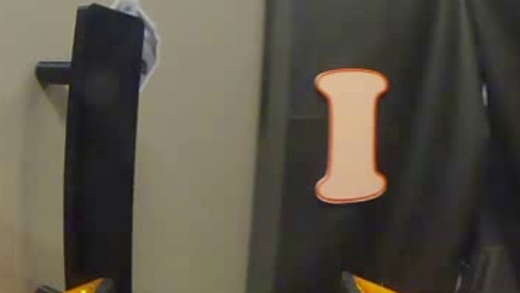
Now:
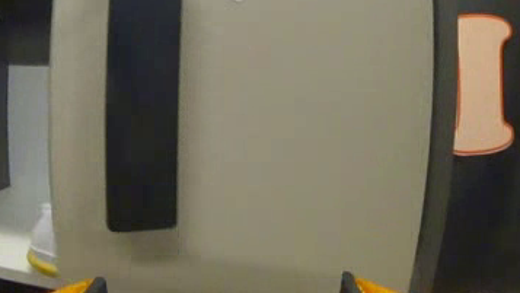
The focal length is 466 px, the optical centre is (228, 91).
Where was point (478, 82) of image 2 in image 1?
[349, 134]
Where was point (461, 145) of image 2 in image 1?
[330, 193]
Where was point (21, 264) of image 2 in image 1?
out of view
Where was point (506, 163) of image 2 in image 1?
[377, 211]
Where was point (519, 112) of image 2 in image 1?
[393, 163]
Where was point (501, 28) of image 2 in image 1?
[376, 82]
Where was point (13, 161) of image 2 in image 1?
out of view
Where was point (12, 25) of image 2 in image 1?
out of view
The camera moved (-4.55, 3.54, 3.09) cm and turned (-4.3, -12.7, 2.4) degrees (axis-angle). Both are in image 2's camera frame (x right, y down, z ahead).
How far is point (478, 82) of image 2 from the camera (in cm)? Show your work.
In image 1: (349, 134)
Lens distortion: too large to triangulate
Depth ≈ 87.0 cm
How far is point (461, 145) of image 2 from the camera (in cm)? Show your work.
In image 1: (330, 193)
Lens distortion: too large to triangulate
Depth ≈ 87.2 cm
